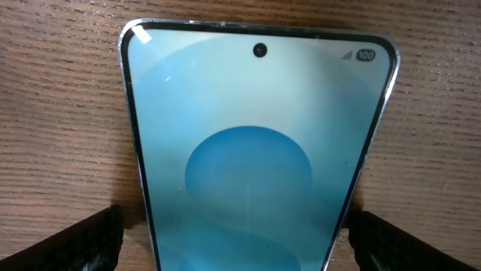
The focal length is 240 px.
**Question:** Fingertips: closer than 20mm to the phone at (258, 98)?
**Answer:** no

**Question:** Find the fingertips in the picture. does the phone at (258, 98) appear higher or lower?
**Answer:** higher

